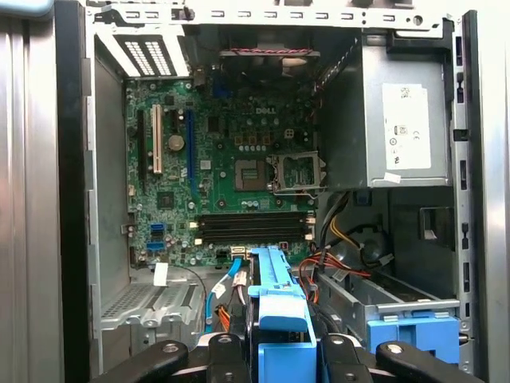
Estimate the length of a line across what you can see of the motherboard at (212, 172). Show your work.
Physical size ≈ 24.3 cm
Opposite edges: (127, 172), (319, 172)
Size in the image = 319 - 127 = 192 px
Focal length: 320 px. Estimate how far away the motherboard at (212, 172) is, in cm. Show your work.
Distance = focal length × physical size / size in the image = 320 × 24.3 / 192 = 40.5 cm
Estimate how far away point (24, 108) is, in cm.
40.9
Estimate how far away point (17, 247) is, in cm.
40.6
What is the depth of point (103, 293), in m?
0.322
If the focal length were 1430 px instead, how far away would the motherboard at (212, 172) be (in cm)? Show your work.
Distance = focal length × physical size / size in the image = 1430 × 24.3 / 192 = 181.0 cm
